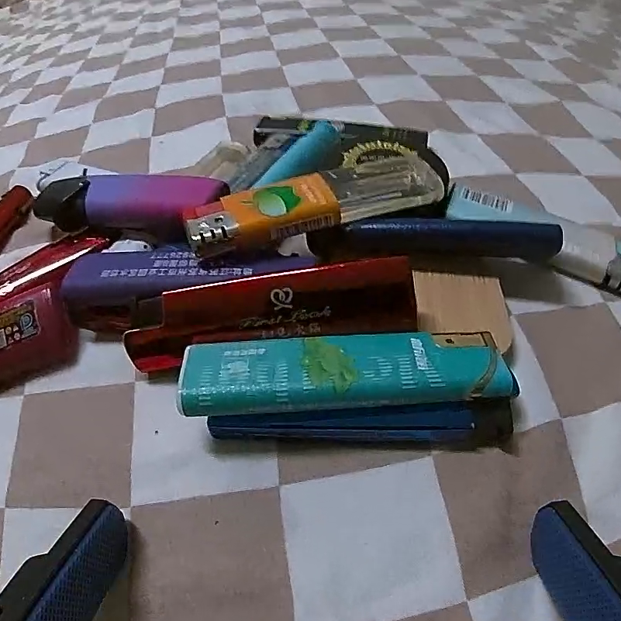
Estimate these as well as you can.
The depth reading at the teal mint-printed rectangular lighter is 114 mm.
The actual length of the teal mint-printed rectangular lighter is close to 80 mm.
